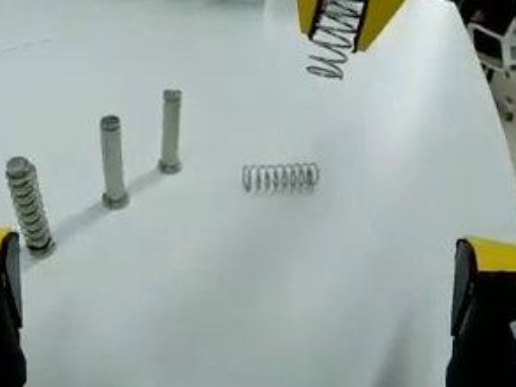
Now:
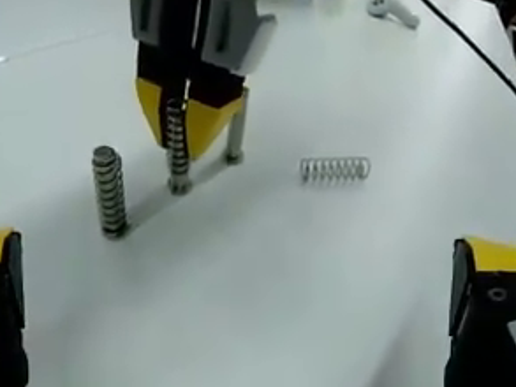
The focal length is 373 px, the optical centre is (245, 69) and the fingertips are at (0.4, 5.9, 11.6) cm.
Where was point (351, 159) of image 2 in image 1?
[298, 165]
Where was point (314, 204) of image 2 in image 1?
[263, 212]
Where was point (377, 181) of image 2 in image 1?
[330, 186]
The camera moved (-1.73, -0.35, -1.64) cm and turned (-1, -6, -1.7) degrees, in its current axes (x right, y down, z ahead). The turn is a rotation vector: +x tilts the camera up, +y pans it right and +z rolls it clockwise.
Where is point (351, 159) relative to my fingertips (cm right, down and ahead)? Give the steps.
Same point in image 1: (298, 165)
Lens distortion: too large to triangulate
Depth by eye ≈ 27.5 cm
Right of the camera ≈ 8.2 cm
Down from the camera ≈ 7.0 cm
From the fingertips = (right, down, depth) − fingertips = (8.2, 7.0, 27.5) − (0.4, 5.9, 11.6) = (7.8, 1.1, 15.9) cm
Between the fingers? no
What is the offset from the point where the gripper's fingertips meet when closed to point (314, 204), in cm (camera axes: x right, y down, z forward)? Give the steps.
Same point in image 1: (263, 212)
Lens distortion: too large to triangulate
Depth by eye ≈ 23.6 cm
Right of the camera ≈ 4.6 cm
Down from the camera ≈ 9.1 cm
From the fingertips = (right, down, depth) − fingertips = (4.6, 9.1, 23.6) − (0.4, 5.9, 11.6) = (4.2, 3.2, 12.0) cm
Between the fingers? no
